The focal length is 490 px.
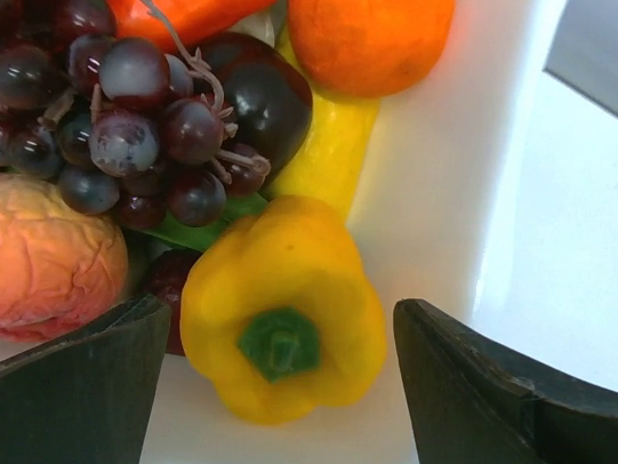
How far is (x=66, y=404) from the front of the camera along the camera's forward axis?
80 millimetres

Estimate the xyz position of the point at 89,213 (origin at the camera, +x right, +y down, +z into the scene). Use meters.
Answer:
(-0.077, -0.007, 0.169)

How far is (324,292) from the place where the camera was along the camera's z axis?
0.158 m

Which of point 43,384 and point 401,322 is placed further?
point 401,322

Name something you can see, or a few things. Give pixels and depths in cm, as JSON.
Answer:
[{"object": "yellow pepper", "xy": [281, 278], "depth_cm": 15.7}, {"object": "tub", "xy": [492, 162], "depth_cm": 17.3}]

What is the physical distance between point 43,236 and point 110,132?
1.99 inches

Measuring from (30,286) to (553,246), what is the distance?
13.04 inches

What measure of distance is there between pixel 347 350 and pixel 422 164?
9.6 centimetres

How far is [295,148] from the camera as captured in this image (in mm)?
214

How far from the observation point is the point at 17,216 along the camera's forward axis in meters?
0.161

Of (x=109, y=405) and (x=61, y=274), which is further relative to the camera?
(x=61, y=274)

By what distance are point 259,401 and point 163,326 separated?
0.046 m

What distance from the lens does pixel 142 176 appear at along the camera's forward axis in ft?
0.525

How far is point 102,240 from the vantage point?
175 millimetres

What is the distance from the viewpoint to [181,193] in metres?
0.168

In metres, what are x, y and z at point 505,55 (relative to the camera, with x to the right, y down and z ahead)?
(0.071, -0.064, 0.181)

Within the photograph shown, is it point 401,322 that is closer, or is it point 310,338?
point 401,322

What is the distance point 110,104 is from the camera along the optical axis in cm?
14.7
